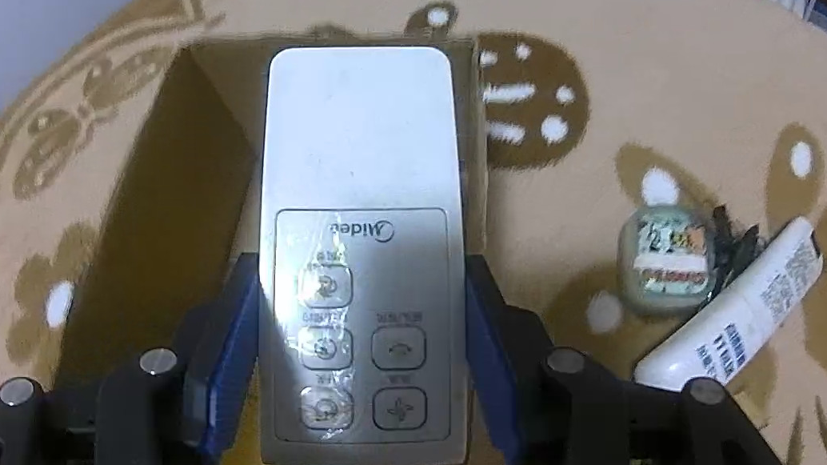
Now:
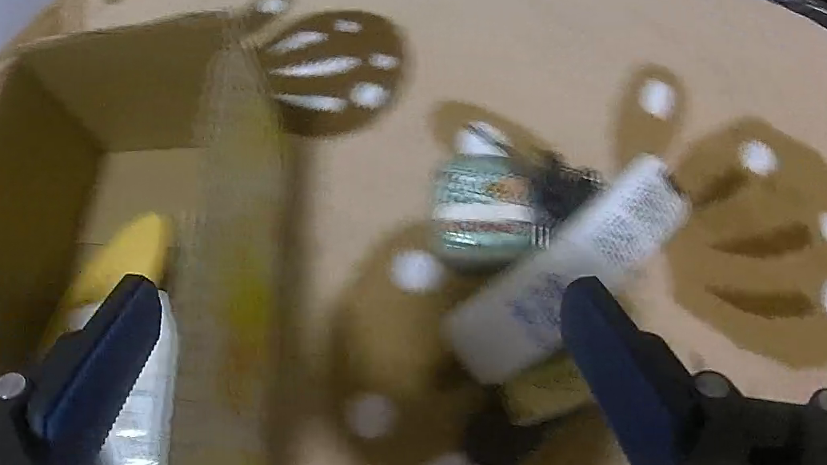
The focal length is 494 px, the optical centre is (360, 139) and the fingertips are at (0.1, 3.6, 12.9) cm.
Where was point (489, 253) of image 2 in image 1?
[674, 300]
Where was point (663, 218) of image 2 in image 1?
[808, 275]
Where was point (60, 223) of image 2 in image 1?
[214, 232]
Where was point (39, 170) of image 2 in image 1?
[198, 175]
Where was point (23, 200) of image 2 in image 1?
[181, 209]
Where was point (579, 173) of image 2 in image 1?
[747, 228]
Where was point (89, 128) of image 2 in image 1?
[246, 132]
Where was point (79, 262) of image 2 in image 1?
[231, 271]
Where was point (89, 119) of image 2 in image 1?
[251, 122]
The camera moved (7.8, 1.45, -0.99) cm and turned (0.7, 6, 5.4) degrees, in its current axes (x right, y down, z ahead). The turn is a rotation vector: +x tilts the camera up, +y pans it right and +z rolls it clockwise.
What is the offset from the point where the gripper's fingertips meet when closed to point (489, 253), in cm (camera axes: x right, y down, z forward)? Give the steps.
In image 1: (674, 300)
Lens distortion: too large to triangulate
Depth by eye ~ 21.5 cm
Right of the camera ~ 5.9 cm
Down from the camera ~ 5.2 cm
Offset = (right, down, depth) - fingertips = (5.9, 5.2, 21.5) - (0.1, 3.6, 12.9) = (5.8, 1.6, 8.6) cm
Would closing now pinch that exact spot? no
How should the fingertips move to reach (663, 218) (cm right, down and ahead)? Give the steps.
In image 1: (808, 275)
Lens distortion: too large to triangulate
Depth by eye ~ 20.8 cm
Right of the camera ~ 14.9 cm
Down from the camera ~ 3.9 cm
Offset = (right, down, depth) - fingertips = (14.9, 3.9, 20.8) - (0.1, 3.6, 12.9) = (14.8, 0.3, 7.9) cm
Would closing now pinch that exact spot? no
